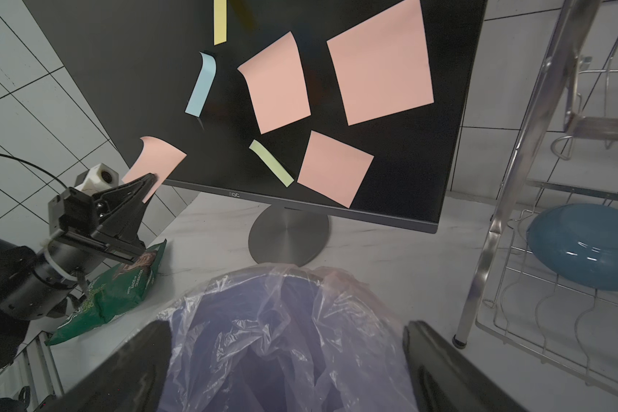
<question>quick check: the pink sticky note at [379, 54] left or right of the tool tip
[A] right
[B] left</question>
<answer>A</answer>
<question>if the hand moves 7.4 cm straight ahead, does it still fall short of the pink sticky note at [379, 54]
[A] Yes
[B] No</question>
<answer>A</answer>
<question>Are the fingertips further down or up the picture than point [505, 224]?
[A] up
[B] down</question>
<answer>B</answer>
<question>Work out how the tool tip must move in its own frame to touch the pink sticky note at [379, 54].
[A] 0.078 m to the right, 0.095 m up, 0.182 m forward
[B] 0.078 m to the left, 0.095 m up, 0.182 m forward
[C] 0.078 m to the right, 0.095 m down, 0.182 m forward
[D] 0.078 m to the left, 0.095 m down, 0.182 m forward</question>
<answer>A</answer>
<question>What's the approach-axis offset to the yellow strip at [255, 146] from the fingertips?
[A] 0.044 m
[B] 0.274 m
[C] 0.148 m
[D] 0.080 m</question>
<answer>B</answer>
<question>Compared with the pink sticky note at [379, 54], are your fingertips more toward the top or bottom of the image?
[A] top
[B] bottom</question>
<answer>B</answer>
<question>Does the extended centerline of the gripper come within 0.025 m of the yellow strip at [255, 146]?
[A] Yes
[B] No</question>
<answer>B</answer>
